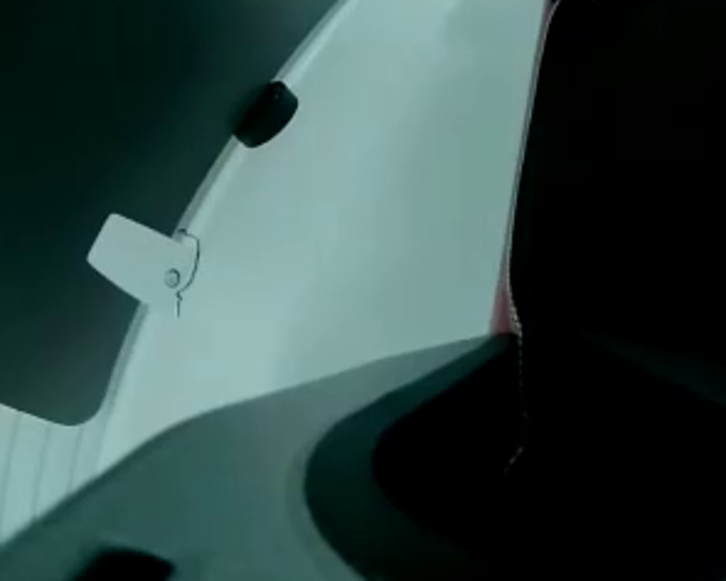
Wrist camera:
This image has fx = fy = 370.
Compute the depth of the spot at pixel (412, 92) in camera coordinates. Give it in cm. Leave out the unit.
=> 20.6
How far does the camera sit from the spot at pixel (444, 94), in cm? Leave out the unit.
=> 19.0
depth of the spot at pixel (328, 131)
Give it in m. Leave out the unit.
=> 0.232
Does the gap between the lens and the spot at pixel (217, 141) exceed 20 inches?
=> no
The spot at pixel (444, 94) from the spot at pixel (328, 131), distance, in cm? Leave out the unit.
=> 8.0
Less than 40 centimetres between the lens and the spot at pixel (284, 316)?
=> yes
